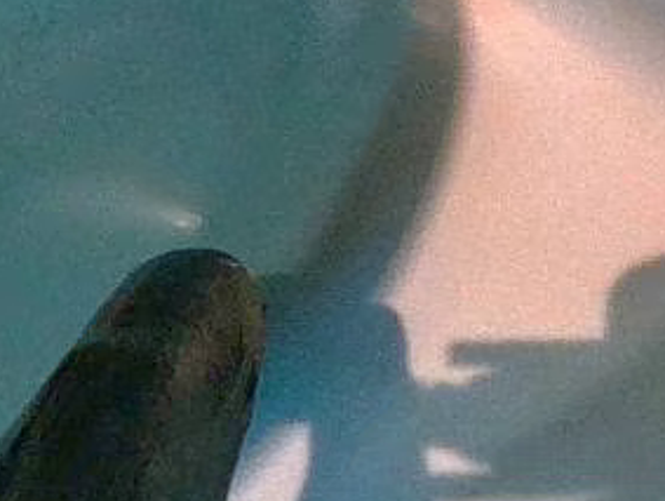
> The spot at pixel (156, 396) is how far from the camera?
74mm
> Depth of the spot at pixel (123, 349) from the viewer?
80mm
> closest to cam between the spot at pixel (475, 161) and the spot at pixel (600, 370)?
the spot at pixel (600, 370)
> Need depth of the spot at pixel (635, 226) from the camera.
135mm
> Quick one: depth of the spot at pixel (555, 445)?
128mm
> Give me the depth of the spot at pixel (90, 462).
68mm
